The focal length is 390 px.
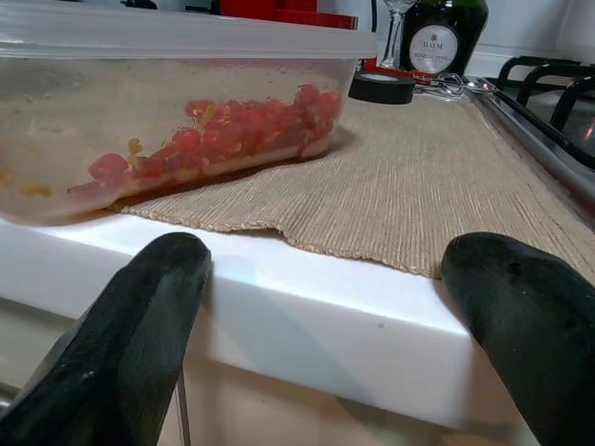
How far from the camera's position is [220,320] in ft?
0.370

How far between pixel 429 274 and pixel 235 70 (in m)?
0.098

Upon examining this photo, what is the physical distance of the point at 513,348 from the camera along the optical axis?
0.248 feet

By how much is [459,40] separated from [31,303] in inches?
19.77

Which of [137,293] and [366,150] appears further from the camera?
[366,150]

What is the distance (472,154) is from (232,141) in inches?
5.93

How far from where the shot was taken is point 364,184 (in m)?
0.169

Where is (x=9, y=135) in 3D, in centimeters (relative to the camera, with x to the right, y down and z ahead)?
(-8.0, -2.4, 10.6)

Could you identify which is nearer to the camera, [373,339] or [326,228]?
[373,339]

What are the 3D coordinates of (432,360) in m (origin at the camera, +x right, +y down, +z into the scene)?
(0.035, 0.036, 0.099)

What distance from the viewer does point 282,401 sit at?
0.147m

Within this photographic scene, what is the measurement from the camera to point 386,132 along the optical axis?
256 mm

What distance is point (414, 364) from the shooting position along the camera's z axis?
101 mm

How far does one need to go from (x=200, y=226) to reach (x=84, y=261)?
0.036 metres

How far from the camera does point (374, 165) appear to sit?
7.58 inches

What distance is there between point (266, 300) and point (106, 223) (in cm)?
6.1

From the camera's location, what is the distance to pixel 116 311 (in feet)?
0.214

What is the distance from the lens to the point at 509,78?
444 mm

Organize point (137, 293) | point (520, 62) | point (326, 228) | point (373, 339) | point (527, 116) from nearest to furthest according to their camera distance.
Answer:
point (137, 293), point (373, 339), point (326, 228), point (527, 116), point (520, 62)

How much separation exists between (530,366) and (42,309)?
156 millimetres

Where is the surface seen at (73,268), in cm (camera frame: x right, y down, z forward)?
(-7.0, 1.4, 12.0)

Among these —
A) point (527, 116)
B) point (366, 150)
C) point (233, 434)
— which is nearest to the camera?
point (233, 434)

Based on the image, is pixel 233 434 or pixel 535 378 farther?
pixel 233 434
